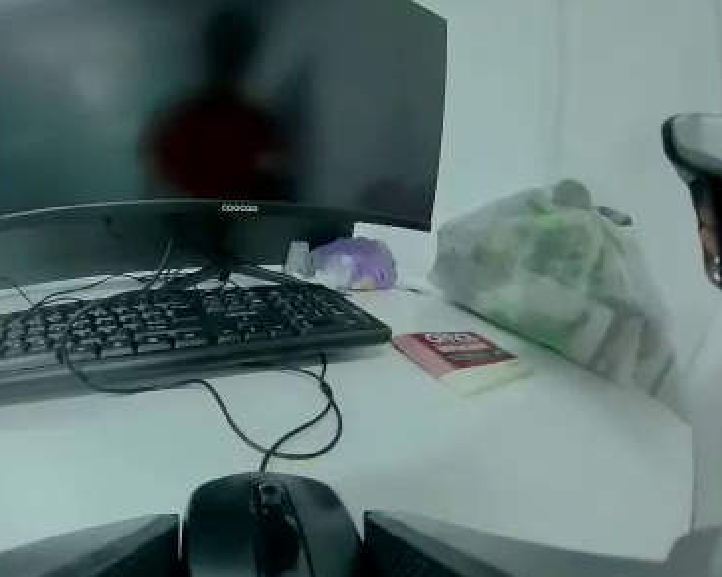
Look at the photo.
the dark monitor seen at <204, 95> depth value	28.8 cm.
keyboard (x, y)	<125, 340>
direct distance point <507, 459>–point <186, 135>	41.0 cm.
